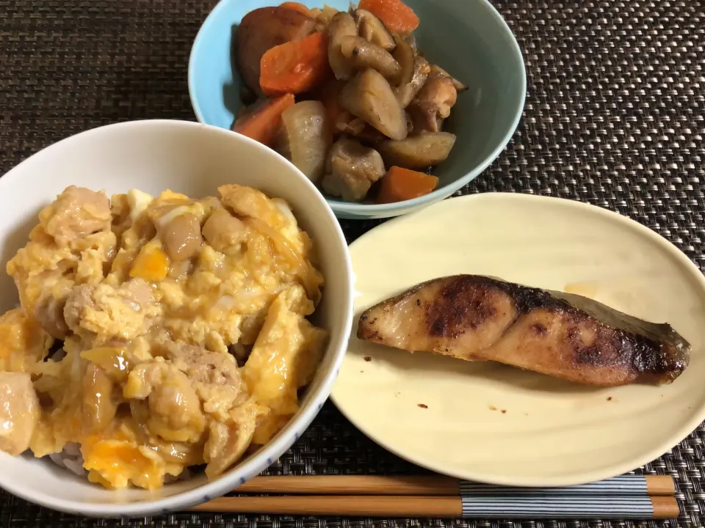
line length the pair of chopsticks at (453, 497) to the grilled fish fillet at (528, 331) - 74 millimeters
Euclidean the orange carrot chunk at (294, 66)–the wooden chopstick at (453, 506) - 204 millimeters
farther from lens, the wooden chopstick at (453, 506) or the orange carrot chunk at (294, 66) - The orange carrot chunk
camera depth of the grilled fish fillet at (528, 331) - 309 millimeters
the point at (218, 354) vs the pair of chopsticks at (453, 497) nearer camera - The point at (218, 354)
